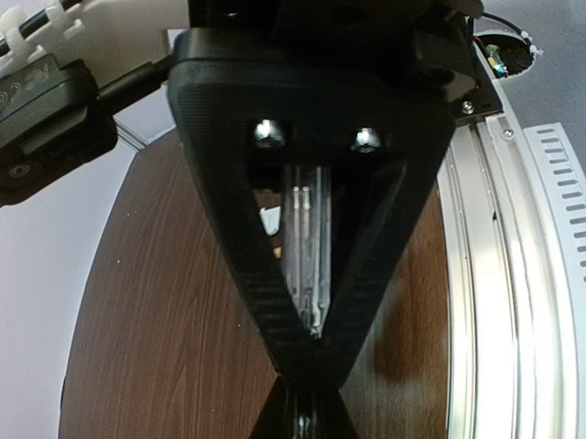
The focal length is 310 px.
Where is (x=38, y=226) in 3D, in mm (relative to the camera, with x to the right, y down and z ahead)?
(-589, -6, 523)

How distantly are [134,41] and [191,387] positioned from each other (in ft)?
1.058

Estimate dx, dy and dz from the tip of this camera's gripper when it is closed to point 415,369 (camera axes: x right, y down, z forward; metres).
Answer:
(0.079, 0.046, 0.098)

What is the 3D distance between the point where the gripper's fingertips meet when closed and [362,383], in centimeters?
13.6

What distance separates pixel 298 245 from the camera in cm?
7.9

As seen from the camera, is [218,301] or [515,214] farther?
[218,301]

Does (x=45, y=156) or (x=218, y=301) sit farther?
(x=218, y=301)

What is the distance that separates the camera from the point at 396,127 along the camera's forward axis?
0.061 m

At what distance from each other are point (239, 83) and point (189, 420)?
0.333 meters

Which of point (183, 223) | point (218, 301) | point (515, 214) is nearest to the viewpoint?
point (515, 214)

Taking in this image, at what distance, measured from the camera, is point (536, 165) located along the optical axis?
196mm

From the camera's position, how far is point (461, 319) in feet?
0.620

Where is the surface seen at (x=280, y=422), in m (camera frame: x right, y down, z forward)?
(-0.005, 0.047, 0.065)

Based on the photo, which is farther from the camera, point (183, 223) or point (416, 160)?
point (183, 223)

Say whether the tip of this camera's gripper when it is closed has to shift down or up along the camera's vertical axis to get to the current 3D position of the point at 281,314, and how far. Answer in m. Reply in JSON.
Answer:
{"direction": "up", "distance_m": 0.034}

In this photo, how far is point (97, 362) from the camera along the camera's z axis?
16.47 inches

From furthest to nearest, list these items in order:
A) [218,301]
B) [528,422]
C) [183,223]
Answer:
[183,223]
[218,301]
[528,422]

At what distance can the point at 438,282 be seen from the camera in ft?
0.689

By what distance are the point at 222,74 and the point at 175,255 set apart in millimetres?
398

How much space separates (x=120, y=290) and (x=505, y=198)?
55.3 cm

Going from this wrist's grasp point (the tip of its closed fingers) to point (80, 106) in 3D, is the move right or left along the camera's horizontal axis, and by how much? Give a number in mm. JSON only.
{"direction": "left", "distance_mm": 57}

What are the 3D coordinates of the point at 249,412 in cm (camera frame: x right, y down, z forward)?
(-4.6, 16.4, 24.1)

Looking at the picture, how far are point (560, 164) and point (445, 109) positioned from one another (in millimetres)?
214

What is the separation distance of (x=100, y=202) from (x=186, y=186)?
373mm

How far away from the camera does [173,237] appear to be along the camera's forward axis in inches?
16.95

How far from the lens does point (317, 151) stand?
2.47 inches

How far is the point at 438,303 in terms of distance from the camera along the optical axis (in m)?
0.203
